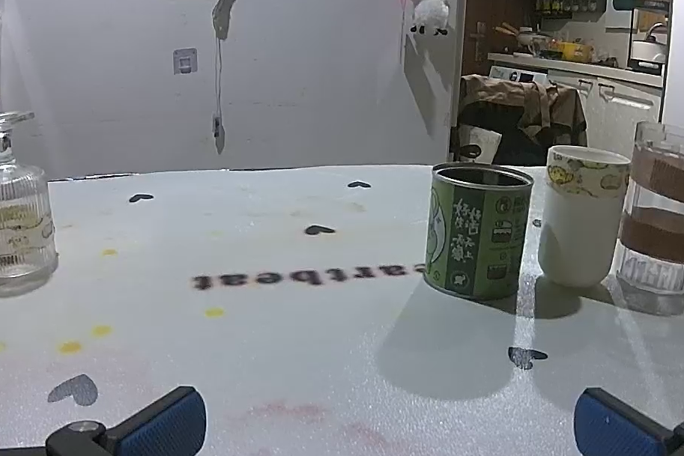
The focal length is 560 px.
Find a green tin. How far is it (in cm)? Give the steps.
Pixel: (480, 204)
Edges: (428, 227), (525, 237)
Apparent span = sqrt((525 - 428)^2 + (237 - 227)^2) = 98 px
Real span ≈ 6.8 cm
Distance from the camera = focal length * real span / apparent span = 560 * 6.8 / 98 = 38.9 cm
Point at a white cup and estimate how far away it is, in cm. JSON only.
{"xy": [584, 180], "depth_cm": 37.3}
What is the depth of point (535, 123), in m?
1.506
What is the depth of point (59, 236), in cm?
45.2
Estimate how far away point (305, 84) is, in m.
1.247
